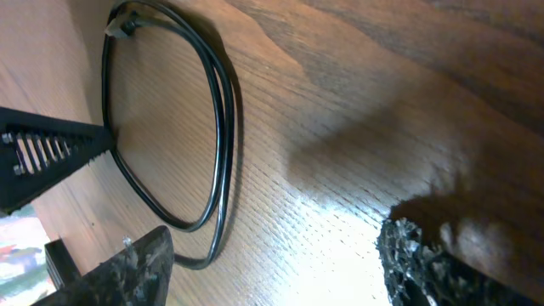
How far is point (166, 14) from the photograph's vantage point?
14.6 cm

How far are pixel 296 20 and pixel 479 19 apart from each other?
0.06 m

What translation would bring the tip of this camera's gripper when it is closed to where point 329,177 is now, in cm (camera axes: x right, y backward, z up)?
(2.3, -1.1, 2.5)

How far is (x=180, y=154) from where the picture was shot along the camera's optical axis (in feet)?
0.55

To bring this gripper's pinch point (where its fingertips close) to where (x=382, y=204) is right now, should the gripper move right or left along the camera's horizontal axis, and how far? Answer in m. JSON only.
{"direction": "right", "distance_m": 0.039}

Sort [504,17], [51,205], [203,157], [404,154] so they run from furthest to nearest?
[51,205]
[203,157]
[404,154]
[504,17]

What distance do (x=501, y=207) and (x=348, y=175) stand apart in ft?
0.14

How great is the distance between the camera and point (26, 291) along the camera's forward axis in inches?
34.08

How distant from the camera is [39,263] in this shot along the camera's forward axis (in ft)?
2.79

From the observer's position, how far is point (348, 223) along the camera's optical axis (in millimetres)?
105

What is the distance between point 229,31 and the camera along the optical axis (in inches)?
4.86

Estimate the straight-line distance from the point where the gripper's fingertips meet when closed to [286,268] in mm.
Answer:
42

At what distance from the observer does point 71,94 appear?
10.61 inches

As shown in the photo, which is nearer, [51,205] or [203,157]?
[203,157]

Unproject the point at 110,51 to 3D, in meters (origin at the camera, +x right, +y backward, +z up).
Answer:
(-0.115, -0.199, 0.073)

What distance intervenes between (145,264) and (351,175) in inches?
2.85

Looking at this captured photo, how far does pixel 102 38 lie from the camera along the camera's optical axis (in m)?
0.20

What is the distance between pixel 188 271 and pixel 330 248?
12.1 cm

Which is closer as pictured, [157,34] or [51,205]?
[157,34]

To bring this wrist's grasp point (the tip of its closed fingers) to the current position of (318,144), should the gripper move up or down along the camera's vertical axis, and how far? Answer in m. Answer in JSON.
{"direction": "up", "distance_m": 0.037}

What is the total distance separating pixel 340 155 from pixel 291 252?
2.10 inches

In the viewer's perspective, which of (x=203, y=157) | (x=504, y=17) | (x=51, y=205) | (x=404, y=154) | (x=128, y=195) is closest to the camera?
(x=504, y=17)

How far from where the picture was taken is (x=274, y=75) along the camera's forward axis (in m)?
0.11

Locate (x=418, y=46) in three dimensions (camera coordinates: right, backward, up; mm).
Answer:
(43, -79, 30)

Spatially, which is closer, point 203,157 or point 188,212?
point 203,157

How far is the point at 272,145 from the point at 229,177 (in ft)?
0.11

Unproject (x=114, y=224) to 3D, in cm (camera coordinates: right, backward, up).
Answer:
(-15.1, -26.7, -7.1)
